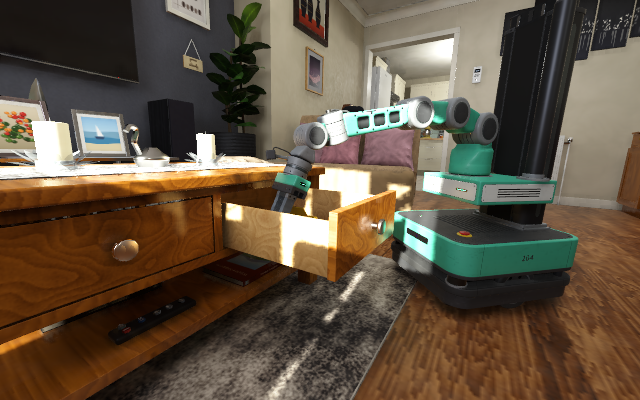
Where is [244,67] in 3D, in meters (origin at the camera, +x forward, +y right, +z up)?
(2.244, -0.645, 1.132)

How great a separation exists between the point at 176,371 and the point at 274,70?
2370 mm

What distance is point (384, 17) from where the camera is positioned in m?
3.66

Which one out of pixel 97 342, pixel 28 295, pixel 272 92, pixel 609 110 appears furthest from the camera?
pixel 609 110

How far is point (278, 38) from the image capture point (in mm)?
2383

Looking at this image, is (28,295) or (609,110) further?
(609,110)

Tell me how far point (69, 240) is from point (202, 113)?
2.18m

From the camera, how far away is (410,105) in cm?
79.4

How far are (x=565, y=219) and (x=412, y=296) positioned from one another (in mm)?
2200

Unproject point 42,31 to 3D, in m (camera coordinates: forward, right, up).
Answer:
(1.400, -1.480, 0.899)

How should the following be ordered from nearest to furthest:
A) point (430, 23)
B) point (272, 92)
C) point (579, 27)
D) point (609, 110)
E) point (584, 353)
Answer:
point (584, 353) → point (579, 27) → point (272, 92) → point (609, 110) → point (430, 23)

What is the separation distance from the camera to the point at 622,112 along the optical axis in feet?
8.62

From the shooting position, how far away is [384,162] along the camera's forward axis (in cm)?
208.3

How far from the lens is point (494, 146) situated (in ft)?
3.60

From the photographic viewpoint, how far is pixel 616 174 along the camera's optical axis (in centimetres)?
271.0

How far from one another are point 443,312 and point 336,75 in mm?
3133

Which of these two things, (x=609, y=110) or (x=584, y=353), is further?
(x=609, y=110)

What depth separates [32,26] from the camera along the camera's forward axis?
136.9cm

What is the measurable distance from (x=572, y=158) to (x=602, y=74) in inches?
33.53

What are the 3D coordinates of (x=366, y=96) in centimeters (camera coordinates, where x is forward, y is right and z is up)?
(395.3, 70.0, 155.8)

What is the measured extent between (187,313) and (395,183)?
1.32 m

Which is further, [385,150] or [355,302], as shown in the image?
[385,150]

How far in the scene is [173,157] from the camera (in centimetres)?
171.8
